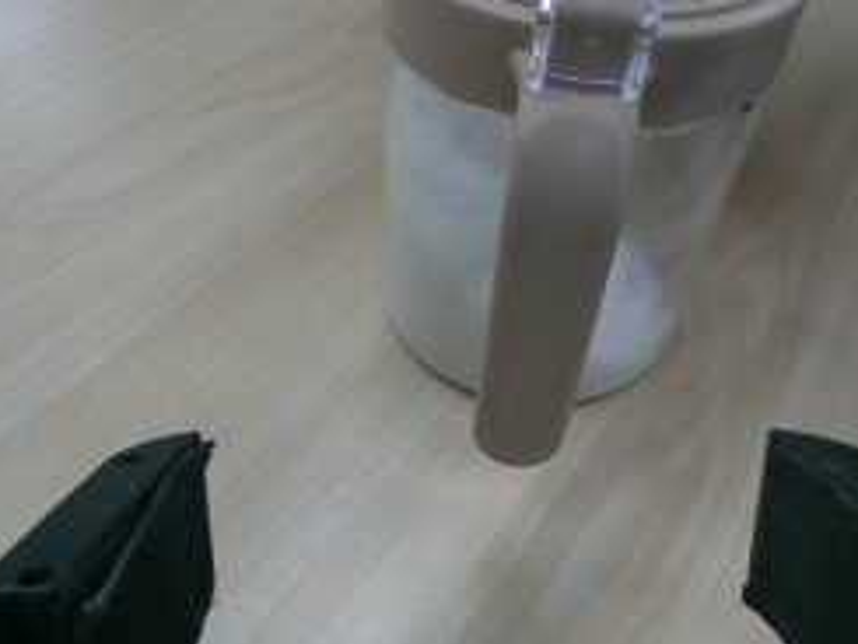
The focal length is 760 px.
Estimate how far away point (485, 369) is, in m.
0.139
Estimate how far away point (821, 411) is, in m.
0.194
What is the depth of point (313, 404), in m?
0.189
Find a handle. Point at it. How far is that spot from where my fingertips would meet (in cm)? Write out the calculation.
Where the fingertips would meet: at (488, 470), depth ≈ 11.4 cm
Handle: at (579, 78), depth ≈ 11.1 cm
Forward = object depth − fingertip depth = 11.1 − 11.4 = -0.3 cm
Right of the fingertips ≈ 1.3 cm
Down from the fingertips ≈ -5.7 cm
Total distance = √(forward² + right² + down²) = √((-0.3)² + 1.3² + (-5.7)²) = 5.9 cm
